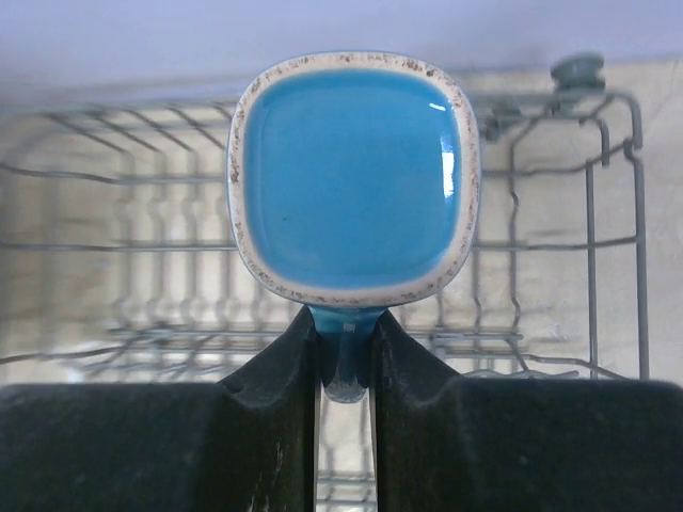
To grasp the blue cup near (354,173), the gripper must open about 5 centimetres.
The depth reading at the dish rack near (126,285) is 36 centimetres.
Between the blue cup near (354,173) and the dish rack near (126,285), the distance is 34 centimetres.
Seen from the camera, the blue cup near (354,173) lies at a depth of 8 centimetres.
